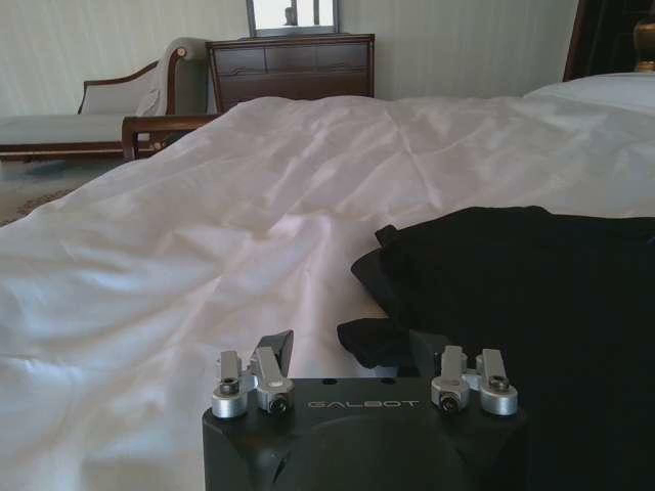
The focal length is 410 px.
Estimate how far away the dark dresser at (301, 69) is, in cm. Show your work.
True span ≈ 111.5 cm
Endpoints: (213, 78), (373, 62)
Span in the image = √((373 − 213)² + (78 − 62)²) = 161 px
Depth = focal length × true span / span in the image = 410 × 111.5 / 161 = 283.9 cm
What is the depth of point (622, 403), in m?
0.210
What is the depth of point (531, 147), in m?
0.686
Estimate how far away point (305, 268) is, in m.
0.329
